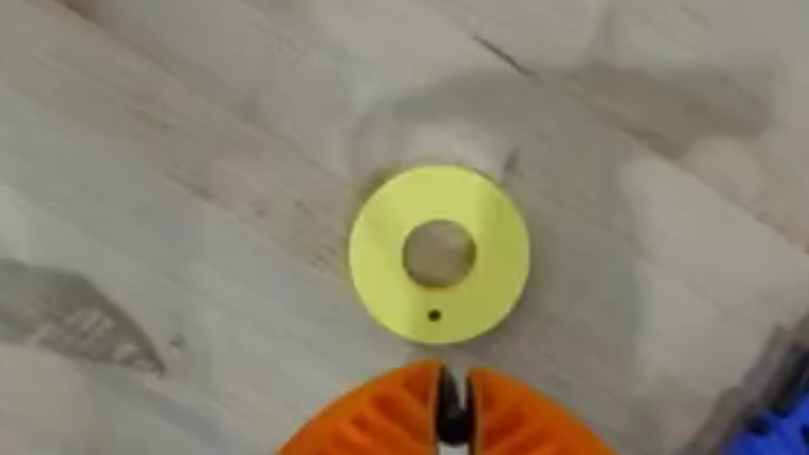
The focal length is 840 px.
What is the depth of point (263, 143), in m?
0.411
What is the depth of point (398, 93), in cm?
40.6
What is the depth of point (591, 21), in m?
0.399
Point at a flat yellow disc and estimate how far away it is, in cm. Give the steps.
Location: (437, 253)
Edge pixels: (350, 255), (527, 255)
Size in the image = 527 - 350 = 177 px
Real size ≈ 8.7 cm
Depth = focal length · real size / size in the image = 840 · 8.7 / 177 = 41.3 cm
